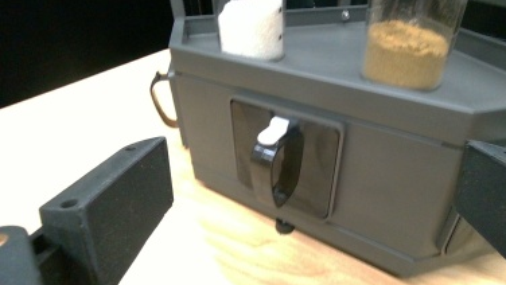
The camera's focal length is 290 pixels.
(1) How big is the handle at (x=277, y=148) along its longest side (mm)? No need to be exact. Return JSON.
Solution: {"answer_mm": 47}
